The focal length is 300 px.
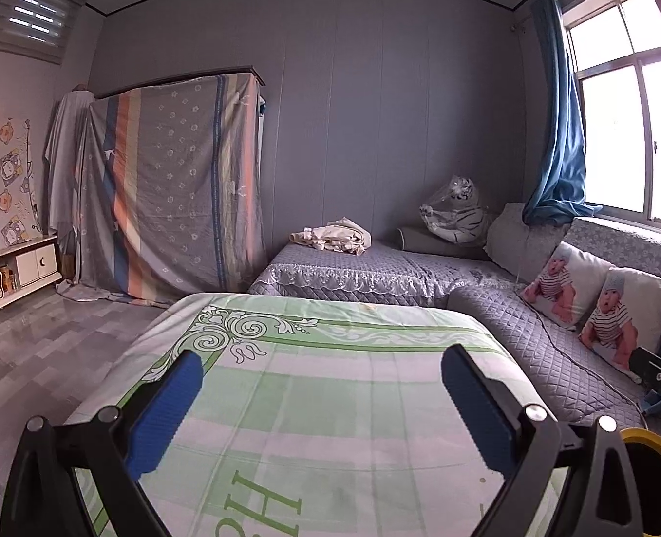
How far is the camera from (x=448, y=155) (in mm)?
2196

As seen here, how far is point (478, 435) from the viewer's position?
79mm

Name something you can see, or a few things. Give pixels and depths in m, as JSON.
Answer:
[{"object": "covered cabinet", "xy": [166, 179], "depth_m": 1.772}]

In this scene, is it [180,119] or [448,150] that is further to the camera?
[448,150]

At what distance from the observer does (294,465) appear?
0.922 feet

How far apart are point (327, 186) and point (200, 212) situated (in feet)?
3.246

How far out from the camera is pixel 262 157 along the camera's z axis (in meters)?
2.222

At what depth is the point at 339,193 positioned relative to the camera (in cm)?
229.5

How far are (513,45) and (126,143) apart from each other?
348.3 centimetres

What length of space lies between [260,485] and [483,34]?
3244mm

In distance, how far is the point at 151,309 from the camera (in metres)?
1.850

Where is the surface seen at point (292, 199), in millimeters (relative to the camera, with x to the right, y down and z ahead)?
(-301, -540, 2308)

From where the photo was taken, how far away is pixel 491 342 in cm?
57.6

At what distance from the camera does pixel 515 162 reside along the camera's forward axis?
7.111 ft

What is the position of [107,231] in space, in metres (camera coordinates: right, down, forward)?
(-1.728, -0.291, 1.845)

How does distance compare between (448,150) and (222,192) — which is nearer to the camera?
(222,192)

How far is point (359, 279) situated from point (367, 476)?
119.6 cm

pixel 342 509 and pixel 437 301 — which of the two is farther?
pixel 437 301
